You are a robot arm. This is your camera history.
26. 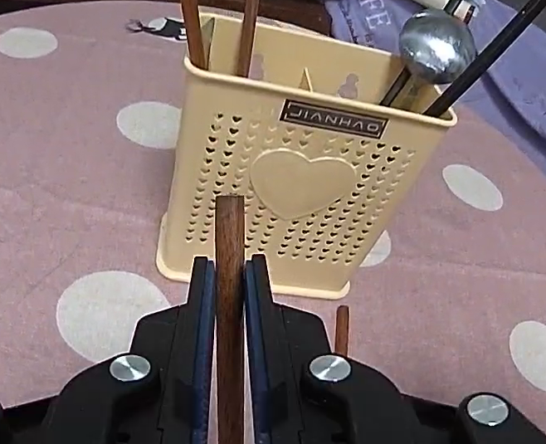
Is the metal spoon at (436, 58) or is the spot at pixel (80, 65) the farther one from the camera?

the spot at pixel (80, 65)

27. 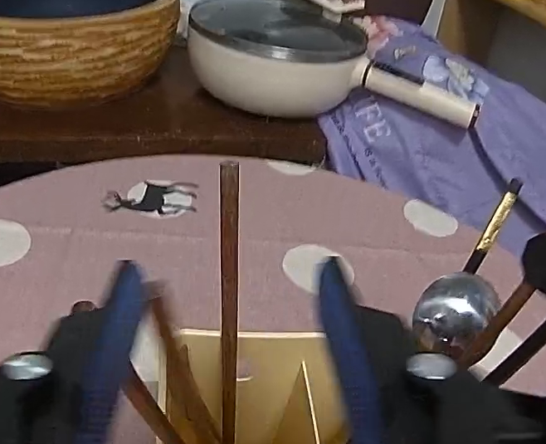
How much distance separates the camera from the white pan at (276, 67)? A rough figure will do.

~66 cm

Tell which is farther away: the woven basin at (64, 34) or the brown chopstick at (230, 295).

the woven basin

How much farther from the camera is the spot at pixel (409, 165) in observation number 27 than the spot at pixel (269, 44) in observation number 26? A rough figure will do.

47 cm

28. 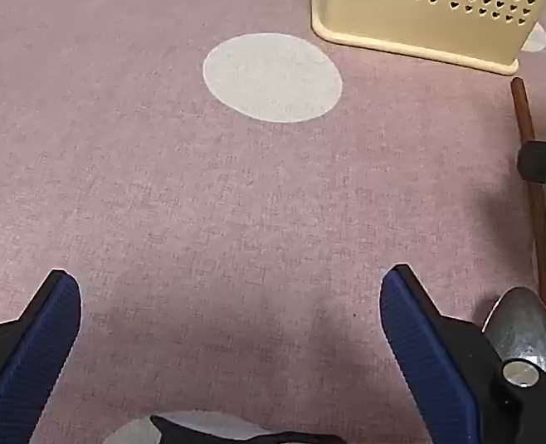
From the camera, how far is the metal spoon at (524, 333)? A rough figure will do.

~16 cm

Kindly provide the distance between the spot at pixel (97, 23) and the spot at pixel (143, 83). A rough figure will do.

~6 cm

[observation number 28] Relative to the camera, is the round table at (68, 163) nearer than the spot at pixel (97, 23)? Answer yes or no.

yes

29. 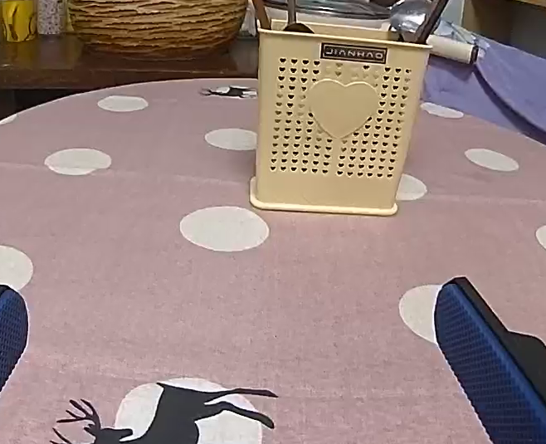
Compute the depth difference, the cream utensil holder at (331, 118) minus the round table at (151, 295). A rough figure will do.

~8 cm

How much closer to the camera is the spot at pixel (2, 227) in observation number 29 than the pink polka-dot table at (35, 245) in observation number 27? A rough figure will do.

10 cm

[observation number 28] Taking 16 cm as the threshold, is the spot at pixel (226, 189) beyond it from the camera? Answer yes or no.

yes

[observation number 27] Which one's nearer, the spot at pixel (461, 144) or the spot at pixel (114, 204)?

the spot at pixel (114, 204)

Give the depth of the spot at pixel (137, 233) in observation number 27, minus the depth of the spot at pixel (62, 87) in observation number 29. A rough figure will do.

-32 cm

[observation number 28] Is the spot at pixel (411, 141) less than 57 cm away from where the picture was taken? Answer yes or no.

yes

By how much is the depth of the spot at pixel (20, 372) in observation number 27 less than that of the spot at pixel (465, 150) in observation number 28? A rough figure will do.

16 cm

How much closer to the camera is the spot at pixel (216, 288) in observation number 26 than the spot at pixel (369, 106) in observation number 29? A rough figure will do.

28 cm

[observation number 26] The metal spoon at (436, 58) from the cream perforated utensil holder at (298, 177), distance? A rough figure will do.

~10 cm

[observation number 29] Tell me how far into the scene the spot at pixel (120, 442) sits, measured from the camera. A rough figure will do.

~22 cm

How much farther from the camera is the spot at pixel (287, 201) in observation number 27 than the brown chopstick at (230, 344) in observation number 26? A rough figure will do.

47 cm

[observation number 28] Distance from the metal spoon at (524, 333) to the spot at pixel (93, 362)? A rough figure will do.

~15 cm

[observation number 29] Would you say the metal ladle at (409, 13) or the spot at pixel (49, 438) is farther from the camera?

the metal ladle at (409, 13)

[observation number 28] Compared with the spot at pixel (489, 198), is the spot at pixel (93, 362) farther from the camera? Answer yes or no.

no

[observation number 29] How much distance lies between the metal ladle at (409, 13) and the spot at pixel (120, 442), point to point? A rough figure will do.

~40 cm

